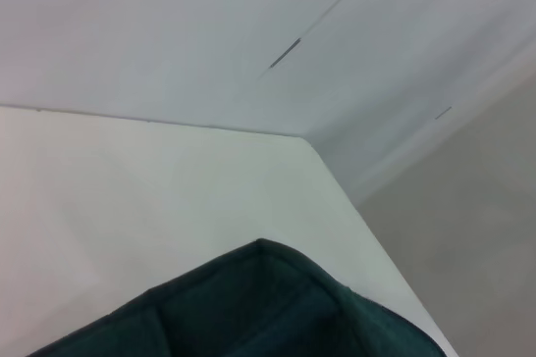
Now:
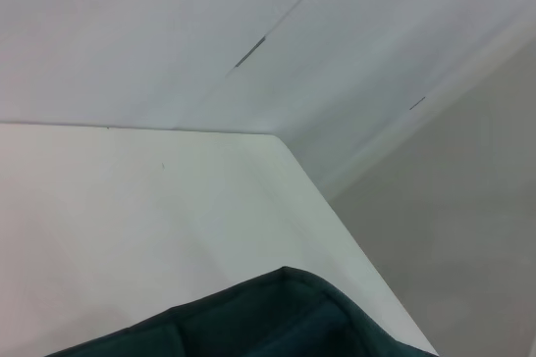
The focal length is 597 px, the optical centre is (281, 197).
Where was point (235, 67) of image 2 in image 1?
[270, 67]
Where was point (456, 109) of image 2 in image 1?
[482, 121]
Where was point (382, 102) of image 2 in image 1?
[409, 110]
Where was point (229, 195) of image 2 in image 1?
[259, 192]
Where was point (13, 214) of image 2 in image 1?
[61, 195]
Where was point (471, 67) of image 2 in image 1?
[499, 78]
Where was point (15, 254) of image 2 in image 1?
[63, 232]
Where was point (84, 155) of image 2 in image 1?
[126, 145]
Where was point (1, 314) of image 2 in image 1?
[50, 285]
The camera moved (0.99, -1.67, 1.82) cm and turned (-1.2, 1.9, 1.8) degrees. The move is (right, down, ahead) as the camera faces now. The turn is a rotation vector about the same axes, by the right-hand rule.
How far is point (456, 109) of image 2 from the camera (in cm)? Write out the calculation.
In image 1: (482, 121)
Lens distortion: small
Corrected for the turn = (482, 121) rotated by (1.2, -1.9, -1.8) degrees = (458, 103)
Disparity in y = 103 - 109 = -6 px, too small to triangulate
Depth: about 147.7 cm
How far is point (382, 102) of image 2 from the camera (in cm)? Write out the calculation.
In image 1: (409, 110)
Lens distortion: small
Corrected for the turn = (409, 110) rotated by (1.2, -1.9, -1.8) degrees = (386, 94)
Disparity in y = 94 - 102 = -8 px, too small to triangulate
Depth: about 105.8 cm
